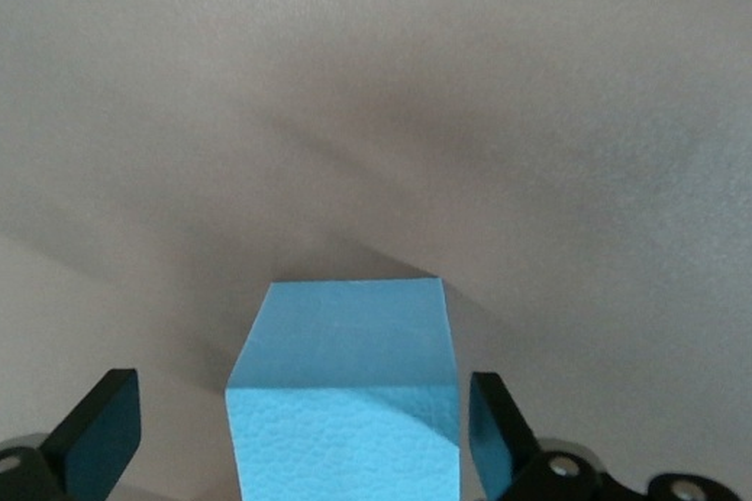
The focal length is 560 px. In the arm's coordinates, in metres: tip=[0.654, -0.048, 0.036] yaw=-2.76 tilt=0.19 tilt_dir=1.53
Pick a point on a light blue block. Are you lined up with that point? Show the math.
Light blue block: at (342, 401)
Where the gripper would land: (304, 403)
Gap right in the picture ≈ 0.014 m
Gap up in the picture ≈ 0.015 m
Picture right, in the arm's axes = (cos(yaw), sin(yaw)) = (cos(-2.76), sin(-2.76)) = (-0.928, -0.372)
Picture up, in the arm's axes = (-sin(yaw), cos(yaw)) = (0.372, -0.928)
Move = gap right × picture right + gap up × picture up = 0.014 × (-0.928, -0.372) + 0.015 × (0.372, -0.928) = (-0.007, -0.019) m
Goal = tip + move = (0.654, -0.048) + (-0.007, -0.019) = (0.647, -0.067) m
Length of the move = √((-0.007)² + (-0.019)²) = 0.02025 m
Lined up (within 0.02 m)? 0.02025 ≥ 0.02, so no
